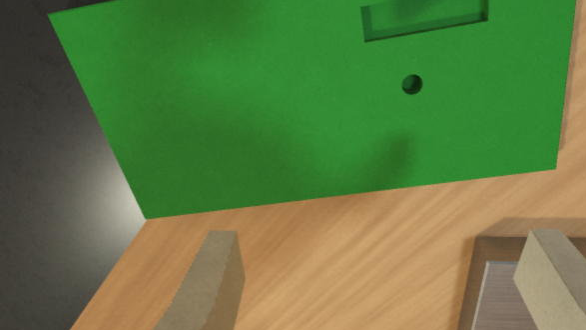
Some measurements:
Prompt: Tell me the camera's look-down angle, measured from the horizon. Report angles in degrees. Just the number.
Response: 61

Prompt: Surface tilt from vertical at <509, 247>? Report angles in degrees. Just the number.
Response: 0

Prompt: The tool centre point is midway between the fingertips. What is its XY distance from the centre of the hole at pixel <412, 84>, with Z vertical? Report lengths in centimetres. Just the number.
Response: 2.4

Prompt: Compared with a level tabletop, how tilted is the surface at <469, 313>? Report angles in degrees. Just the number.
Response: 89

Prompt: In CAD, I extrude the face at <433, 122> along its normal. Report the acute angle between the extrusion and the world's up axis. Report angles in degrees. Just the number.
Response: 0

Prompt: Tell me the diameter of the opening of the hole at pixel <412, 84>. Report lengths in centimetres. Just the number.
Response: 0.7

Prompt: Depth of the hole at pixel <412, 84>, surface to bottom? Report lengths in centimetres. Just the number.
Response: 0.7

